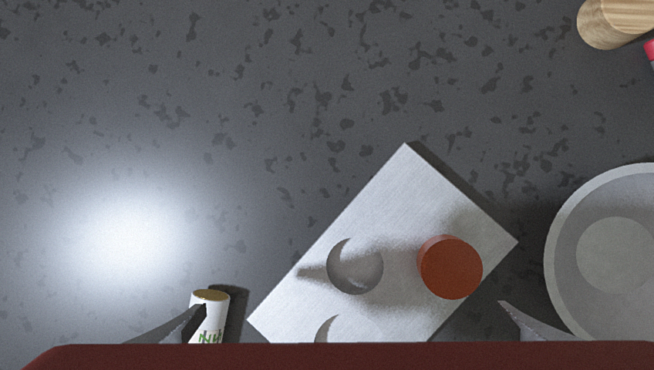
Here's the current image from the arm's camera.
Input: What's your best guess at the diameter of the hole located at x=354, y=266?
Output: 2.7 centimetres
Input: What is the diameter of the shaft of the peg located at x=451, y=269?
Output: 2.6 centimetres
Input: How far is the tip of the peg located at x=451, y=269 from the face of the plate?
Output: 1.6 centimetres
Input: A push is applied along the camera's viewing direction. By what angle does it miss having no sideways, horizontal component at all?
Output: 5 degrees
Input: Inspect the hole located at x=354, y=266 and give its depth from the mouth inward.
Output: 0.9 centimetres
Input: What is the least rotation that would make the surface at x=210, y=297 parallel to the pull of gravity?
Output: 1 degree
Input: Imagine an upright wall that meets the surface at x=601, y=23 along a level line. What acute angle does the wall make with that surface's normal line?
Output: 90 degrees
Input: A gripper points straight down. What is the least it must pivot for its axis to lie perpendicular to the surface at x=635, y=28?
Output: 2 degrees
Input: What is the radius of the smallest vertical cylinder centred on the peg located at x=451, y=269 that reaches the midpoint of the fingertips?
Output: 4.4 centimetres
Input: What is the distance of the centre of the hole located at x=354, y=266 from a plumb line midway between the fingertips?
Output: 0.8 centimetres
